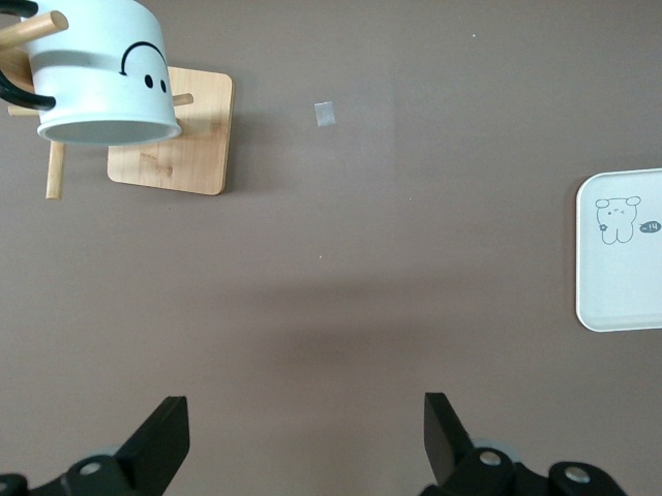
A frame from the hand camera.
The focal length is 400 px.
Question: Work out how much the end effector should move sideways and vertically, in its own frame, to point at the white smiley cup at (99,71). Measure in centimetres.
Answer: 14.5 cm to the left / 17.2 cm up.

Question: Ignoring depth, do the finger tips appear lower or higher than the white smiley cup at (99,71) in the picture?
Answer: Lower.

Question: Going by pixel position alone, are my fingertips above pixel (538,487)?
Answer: Yes.

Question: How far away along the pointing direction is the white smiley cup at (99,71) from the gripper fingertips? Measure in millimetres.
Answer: About 113 mm.

